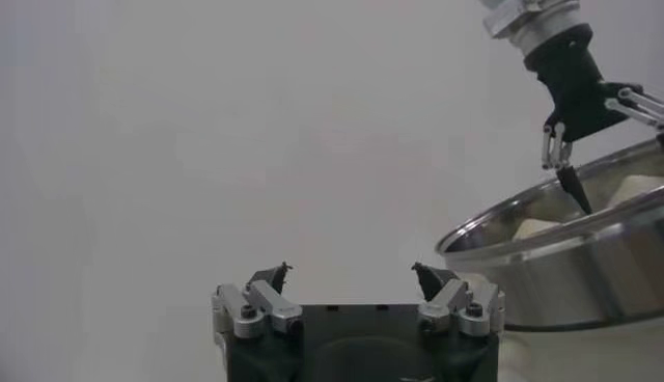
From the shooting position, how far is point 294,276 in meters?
0.647

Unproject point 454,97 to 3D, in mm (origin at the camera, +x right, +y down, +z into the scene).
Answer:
(245, -193, 689)

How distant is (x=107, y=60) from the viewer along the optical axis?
0.658 meters

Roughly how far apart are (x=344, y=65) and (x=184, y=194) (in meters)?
0.402

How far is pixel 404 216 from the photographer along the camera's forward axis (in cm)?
66.3

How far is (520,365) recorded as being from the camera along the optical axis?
298mm

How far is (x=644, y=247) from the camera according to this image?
20.8cm

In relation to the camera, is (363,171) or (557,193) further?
(363,171)

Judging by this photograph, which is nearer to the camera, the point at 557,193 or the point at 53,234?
the point at 557,193

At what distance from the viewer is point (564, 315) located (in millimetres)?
241

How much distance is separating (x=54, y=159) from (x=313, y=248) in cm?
52.0

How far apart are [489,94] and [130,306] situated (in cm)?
81.1

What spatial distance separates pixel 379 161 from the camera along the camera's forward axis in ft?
2.195

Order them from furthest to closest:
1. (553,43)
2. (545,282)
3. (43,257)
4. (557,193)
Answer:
1. (43,257)
2. (557,193)
3. (553,43)
4. (545,282)

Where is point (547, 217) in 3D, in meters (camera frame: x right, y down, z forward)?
(0.284, 0.033, 0.451)

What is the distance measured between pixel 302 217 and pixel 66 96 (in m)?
0.510

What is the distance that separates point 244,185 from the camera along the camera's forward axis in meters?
0.654

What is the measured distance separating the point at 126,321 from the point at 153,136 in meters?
0.350

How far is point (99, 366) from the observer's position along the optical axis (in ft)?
2.047

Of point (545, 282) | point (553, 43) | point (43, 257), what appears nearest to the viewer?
point (545, 282)

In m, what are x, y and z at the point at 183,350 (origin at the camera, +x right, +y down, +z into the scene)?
(-0.280, 0.292, 0.628)

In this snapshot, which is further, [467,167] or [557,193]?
[467,167]

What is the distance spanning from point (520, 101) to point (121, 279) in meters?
0.854
